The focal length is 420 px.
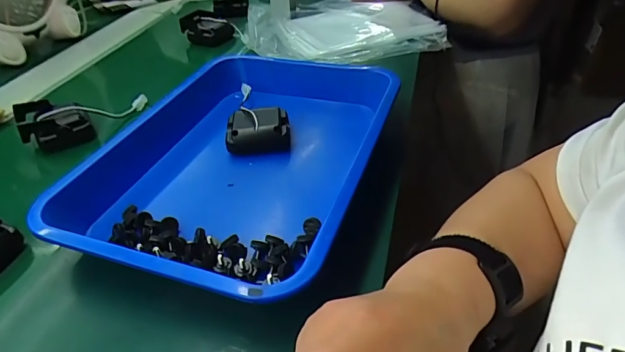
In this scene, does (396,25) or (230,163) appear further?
(396,25)

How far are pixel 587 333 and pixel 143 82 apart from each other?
3.512ft

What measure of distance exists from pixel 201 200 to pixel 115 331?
21.2cm

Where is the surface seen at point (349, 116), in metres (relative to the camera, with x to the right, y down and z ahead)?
(0.047, -0.077, 0.545)

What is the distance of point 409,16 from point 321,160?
41.6cm

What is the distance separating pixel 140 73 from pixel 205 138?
64.3 centimetres

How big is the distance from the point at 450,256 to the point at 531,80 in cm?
86.1

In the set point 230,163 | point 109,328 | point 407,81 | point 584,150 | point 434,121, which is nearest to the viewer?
point 584,150

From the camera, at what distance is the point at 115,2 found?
3.123 ft

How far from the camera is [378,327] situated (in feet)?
0.575

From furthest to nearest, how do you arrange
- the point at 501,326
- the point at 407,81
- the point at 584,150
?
the point at 407,81, the point at 584,150, the point at 501,326

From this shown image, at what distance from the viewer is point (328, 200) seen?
1.648 ft

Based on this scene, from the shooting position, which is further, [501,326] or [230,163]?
[230,163]

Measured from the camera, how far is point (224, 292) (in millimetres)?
284

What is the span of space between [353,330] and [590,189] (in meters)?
0.198

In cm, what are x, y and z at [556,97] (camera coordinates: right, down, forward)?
(58.5, -18.9, 102.6)

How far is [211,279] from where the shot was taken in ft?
0.951

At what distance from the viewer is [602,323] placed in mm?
202

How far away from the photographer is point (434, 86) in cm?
91.0

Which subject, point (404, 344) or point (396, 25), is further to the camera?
point (396, 25)

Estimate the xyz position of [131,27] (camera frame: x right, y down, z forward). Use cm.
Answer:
(-37.5, -30.7, 87.3)

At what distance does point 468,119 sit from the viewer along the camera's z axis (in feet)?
3.134

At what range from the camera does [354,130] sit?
51.6cm
